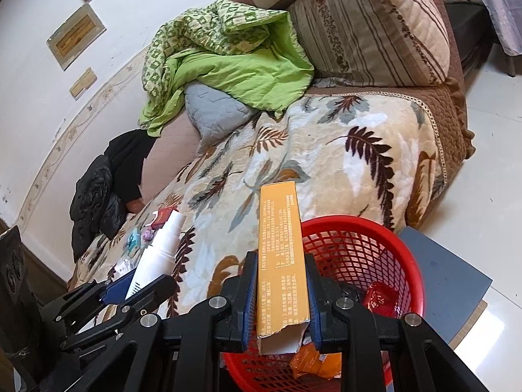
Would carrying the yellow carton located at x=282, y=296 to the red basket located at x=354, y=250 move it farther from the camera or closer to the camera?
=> farther
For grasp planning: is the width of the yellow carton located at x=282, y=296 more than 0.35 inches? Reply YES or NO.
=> YES
